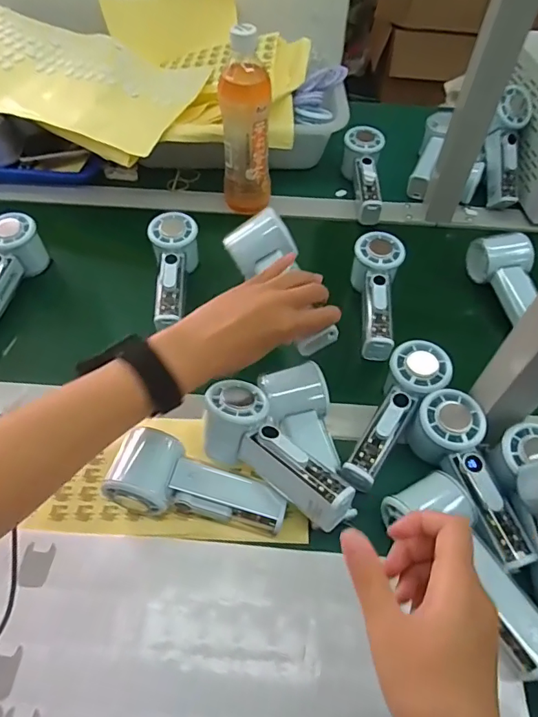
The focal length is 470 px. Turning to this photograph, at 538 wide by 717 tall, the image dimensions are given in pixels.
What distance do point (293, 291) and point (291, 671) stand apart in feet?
0.96

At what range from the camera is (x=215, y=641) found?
1.176 ft

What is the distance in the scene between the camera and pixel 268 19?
777 millimetres

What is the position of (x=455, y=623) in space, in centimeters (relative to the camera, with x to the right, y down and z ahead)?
(9.5, 13.5, 24.0)

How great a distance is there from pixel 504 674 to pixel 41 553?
0.38 meters

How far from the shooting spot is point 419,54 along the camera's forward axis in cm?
196.5

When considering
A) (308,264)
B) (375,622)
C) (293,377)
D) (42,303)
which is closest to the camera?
(375,622)

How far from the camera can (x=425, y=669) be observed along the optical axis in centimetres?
23.6

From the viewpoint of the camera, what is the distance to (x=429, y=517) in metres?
0.29

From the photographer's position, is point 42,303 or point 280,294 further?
point 42,303

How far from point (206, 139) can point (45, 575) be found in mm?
546

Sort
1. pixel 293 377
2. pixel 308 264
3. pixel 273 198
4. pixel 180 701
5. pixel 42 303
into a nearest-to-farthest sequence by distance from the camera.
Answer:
1. pixel 180 701
2. pixel 293 377
3. pixel 42 303
4. pixel 273 198
5. pixel 308 264

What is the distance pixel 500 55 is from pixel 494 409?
37.2 centimetres

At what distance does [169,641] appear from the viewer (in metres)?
0.36

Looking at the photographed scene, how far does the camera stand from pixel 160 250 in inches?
22.10

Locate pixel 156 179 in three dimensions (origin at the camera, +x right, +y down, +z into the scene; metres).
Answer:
(-0.170, -0.271, 0.713)

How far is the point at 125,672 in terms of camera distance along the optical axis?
0.35 metres

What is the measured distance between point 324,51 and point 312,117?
0.632 feet

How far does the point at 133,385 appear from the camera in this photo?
13.80 inches

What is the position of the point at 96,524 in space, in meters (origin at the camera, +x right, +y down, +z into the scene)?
(-0.152, 0.146, 0.415)

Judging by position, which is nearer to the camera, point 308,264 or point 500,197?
point 500,197

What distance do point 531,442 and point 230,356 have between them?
10.64 inches

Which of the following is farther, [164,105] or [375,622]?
[164,105]
